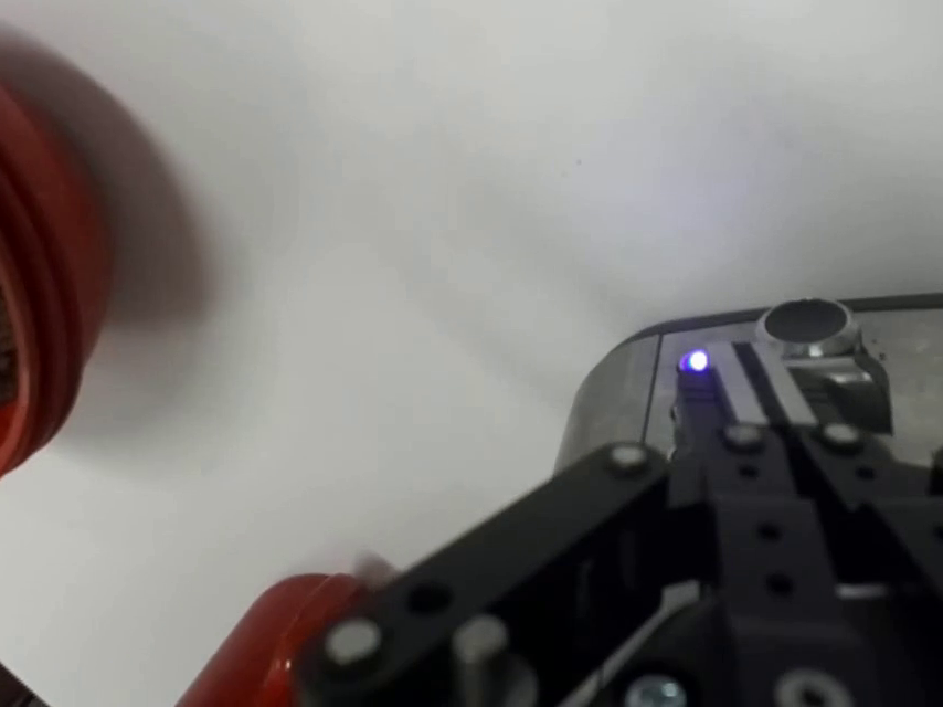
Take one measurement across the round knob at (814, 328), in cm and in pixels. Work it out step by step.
Actual size ≈ 2.3 cm
Edges: (756, 328), (858, 328)
Size in pixels = 858 − 756 = 102 px
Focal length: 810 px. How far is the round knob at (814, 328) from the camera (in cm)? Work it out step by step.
Depth = focal length × actual size / size in pixels = 810 × 2.3 / 102 = 18.3 cm
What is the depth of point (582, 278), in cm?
25.1
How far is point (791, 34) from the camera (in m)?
0.21
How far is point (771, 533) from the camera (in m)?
0.10
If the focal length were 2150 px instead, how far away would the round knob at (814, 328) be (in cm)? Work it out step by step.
Depth = focal length × actual size / size in pixels = 2150 × 2.3 / 102 = 48.5 cm
